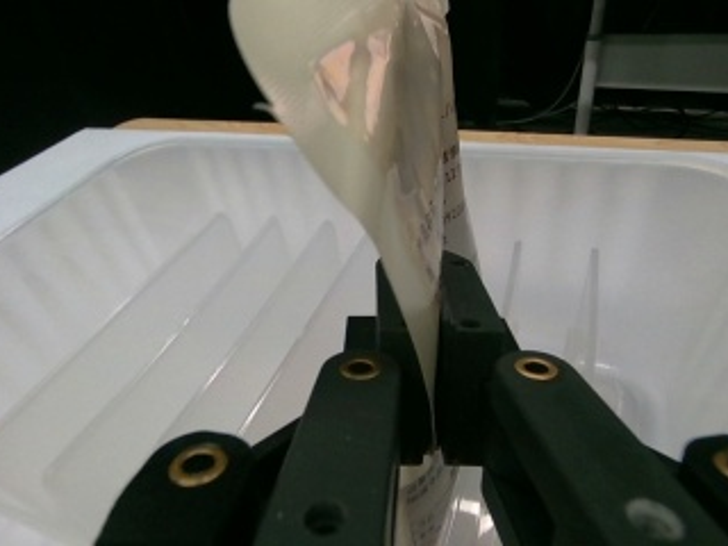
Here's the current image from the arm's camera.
Which is closer: pixel (271, 258), pixel (80, 406)? Answer: It looks like pixel (80, 406) is nearer.
ok so pixel (724, 187) and pixel (183, 462), which one is further away from the camera in this shot Answer: The more distant is pixel (724, 187).
What's nearer the camera in this picture, pixel (695, 240) or pixel (32, 253)? Answer: It looks like pixel (695, 240) is nearer.
What's the distance to pixel (123, 73) from the camera position? Roughly is fine. Answer: Approximately 46 in.
How much is the distance from pixel (183, 462) to pixel (123, 73)? Roughly is fine. Answer: It's about 52 in.
